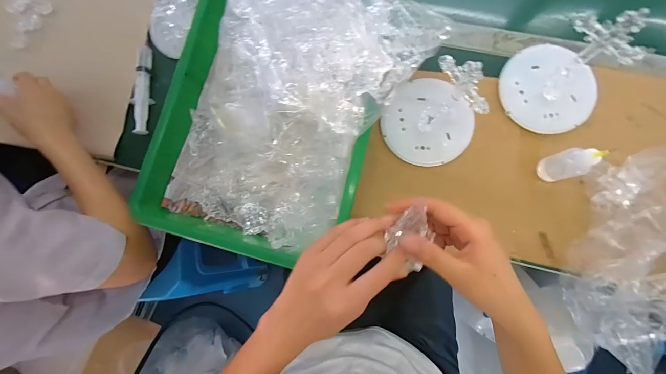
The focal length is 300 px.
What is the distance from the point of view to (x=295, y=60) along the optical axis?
0.358 meters

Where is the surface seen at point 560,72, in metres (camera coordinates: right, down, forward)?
(0.321, -0.161, 0.426)

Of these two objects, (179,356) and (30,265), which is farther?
(179,356)

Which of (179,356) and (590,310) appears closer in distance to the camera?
(590,310)

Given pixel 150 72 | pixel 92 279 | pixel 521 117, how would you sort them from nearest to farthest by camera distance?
pixel 92 279 < pixel 521 117 < pixel 150 72

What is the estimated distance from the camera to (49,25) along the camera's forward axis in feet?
1.654

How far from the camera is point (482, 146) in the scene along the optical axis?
430 mm

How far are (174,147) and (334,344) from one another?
0.366m

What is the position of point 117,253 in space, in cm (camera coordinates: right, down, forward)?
(-29.4, 9.1, 41.2)

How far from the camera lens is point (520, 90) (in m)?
0.431

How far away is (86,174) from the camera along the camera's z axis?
16.86 inches

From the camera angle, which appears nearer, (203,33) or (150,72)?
(203,33)

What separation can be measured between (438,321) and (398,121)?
1.121 feet

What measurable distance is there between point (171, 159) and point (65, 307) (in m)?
0.278

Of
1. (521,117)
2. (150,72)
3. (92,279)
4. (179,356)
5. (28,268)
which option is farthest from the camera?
(179,356)

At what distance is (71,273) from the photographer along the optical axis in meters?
0.365

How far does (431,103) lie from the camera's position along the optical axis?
0.439 meters

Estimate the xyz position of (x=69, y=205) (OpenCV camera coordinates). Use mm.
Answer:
(-441, 31, 505)

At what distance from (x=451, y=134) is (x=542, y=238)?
189mm

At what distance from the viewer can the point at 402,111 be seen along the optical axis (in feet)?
1.463

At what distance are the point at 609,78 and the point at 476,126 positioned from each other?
0.652ft

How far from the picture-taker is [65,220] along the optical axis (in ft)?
1.182

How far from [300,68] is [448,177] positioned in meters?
0.250
